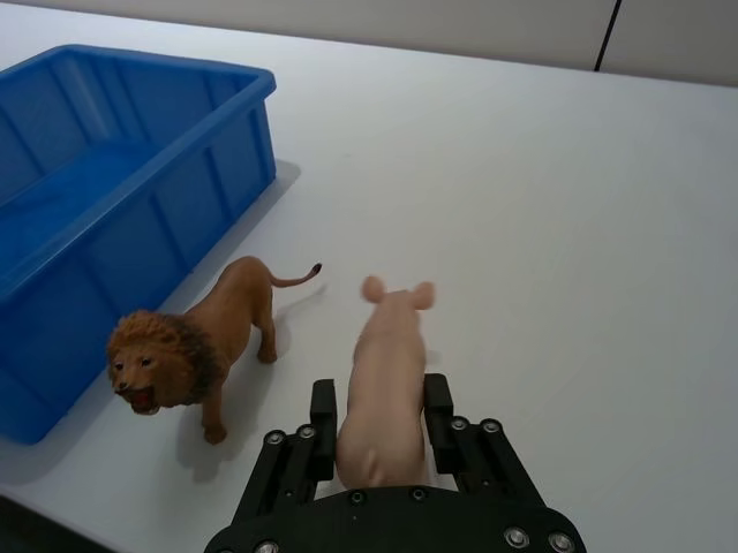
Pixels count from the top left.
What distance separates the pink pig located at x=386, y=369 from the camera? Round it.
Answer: 0.16 m
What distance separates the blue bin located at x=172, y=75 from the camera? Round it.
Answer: 0.31 m
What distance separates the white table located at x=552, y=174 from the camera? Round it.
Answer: 0.33 m
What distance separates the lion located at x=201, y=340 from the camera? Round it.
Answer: 0.16 m
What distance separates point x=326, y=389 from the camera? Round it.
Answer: 0.16 m
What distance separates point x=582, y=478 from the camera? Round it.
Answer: 0.18 m
